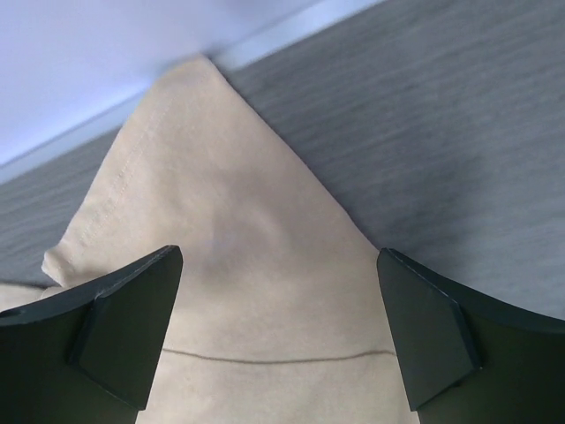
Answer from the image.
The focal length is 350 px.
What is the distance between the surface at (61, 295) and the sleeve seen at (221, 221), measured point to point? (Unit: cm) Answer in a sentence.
The 3D distance between the surface at (61, 295) and the sleeve seen at (221, 221) comes to 9.8 centimeters.

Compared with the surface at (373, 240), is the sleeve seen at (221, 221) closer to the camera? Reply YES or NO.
NO

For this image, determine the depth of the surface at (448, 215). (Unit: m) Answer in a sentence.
The z-distance from the camera to the surface at (448, 215) is 0.142 meters.

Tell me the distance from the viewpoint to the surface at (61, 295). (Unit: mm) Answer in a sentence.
The surface at (61, 295) lies at roughly 90 millimeters from the camera.

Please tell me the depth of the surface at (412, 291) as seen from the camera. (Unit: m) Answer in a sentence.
Measured from the camera, the surface at (412, 291) is 0.110 meters away.

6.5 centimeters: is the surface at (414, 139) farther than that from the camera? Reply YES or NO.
YES

